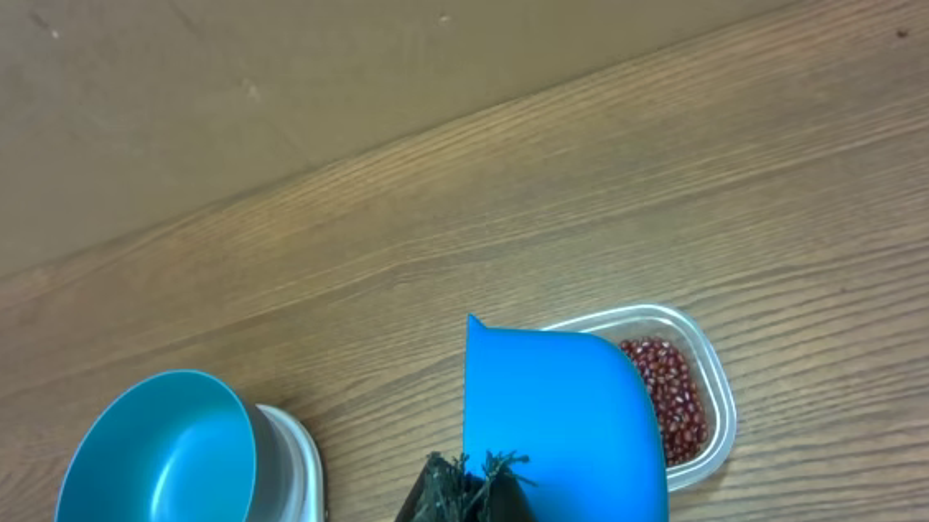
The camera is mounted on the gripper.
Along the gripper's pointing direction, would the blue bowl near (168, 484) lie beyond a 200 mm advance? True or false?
True.

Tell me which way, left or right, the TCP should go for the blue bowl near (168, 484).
Left.

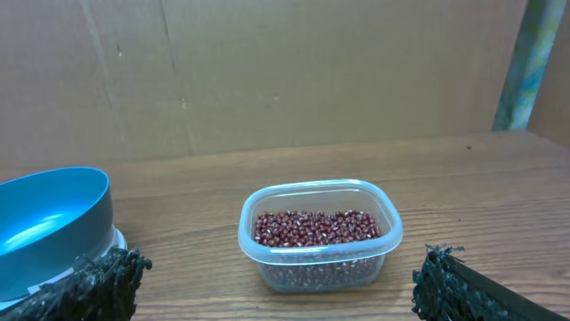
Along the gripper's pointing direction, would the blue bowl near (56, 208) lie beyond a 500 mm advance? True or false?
False.

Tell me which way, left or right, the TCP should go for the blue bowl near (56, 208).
Left.

